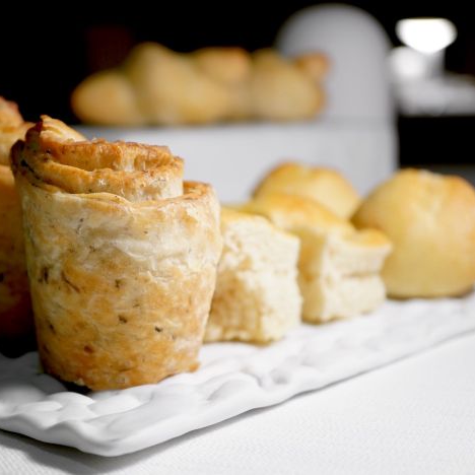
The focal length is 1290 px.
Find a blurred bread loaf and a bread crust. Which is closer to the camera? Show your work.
Blurred bread loaf: pixel (201, 87), depth ≈ 71.8 cm
Bread crust: pixel (114, 257), depth ≈ 41.9 cm
Depths: 41.9 < 71.8
Closer: bread crust
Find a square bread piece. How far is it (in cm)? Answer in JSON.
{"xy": [329, 257], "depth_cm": 49.4}
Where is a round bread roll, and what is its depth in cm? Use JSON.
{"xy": [432, 233], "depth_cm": 51.1}
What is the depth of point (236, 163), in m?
0.72
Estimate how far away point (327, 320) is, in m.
0.49
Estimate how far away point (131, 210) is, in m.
0.41
